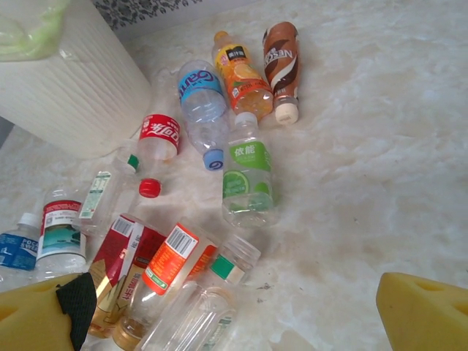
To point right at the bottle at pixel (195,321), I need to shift four centimetres to the left and twenty-one centimetres down.
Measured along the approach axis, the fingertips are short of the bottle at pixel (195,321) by fifteen centimetres.
